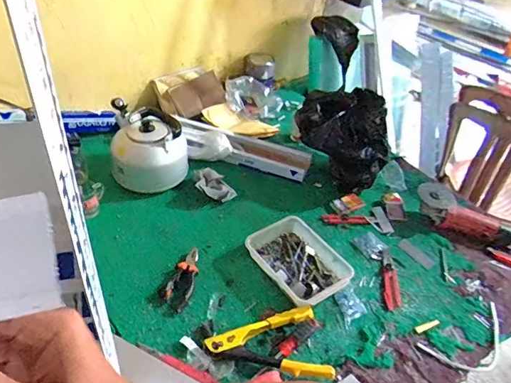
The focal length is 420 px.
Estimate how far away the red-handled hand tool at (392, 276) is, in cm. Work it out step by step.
Edges: (387, 249), (393, 310)
Physical span across the view ≈ 15.0 cm
Span in pixels = √((393 - 387)² + (310 - 249)²) = 61 px
Depth = focal length × physical span / span in pixels = 420 × 15.0 / 61 = 103.3 cm
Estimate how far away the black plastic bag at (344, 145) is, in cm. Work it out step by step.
Edges: (342, 90), (343, 194)
Physical span across the view ≈ 30.9 cm
Span in pixels = √((343 - 342)² + (194 - 90)²) = 104 px
Depth = focal length × physical span / span in pixels = 420 × 30.9 / 104 = 124.8 cm
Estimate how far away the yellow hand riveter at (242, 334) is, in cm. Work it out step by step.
Edges: (204, 340), (335, 377)
Physical span across the view ≈ 27.8 cm
Span in pixels = √((335 - 204)² + (377 - 340)²) = 136 px
Depth = focal length × physical span / span in pixels = 420 × 27.8 / 136 = 85.9 cm
